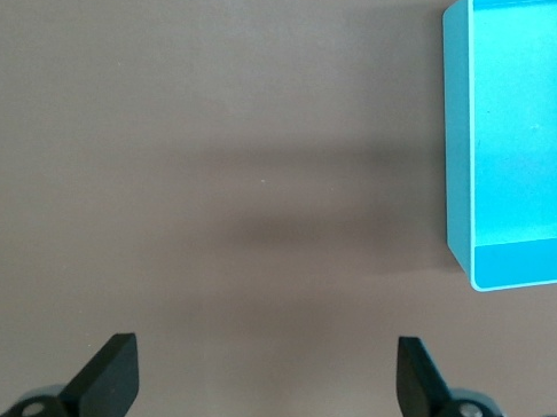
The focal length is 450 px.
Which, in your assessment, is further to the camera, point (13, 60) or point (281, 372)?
point (281, 372)

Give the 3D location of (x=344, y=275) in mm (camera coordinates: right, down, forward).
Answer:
(87, 88, 585)

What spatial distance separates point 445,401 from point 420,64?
46.9cm

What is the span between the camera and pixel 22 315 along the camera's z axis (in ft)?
1.997

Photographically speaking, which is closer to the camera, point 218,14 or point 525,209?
point 218,14

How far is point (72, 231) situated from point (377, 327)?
0.418 metres

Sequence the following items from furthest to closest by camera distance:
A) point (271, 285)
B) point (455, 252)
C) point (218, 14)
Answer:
1. point (271, 285)
2. point (455, 252)
3. point (218, 14)

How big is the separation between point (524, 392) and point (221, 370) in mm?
435

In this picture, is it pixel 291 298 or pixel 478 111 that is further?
pixel 291 298

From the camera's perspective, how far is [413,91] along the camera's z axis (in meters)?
0.517

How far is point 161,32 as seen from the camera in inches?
19.84

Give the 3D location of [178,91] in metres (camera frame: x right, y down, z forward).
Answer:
(-0.118, -0.139, 0.522)

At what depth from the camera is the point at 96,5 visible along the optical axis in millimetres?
497

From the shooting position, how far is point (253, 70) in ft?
1.685

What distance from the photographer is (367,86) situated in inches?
20.34

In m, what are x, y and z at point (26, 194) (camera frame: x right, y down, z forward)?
(-0.311, -0.018, 0.561)

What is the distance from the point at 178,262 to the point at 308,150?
0.729 ft

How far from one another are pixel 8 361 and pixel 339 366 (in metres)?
0.453

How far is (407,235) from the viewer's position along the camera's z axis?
56.8 centimetres

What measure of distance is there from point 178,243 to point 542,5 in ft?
1.719

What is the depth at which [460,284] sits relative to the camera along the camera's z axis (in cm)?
58.7

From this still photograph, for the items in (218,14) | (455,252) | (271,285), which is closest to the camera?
(218,14)

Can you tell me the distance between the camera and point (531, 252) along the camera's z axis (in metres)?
0.537
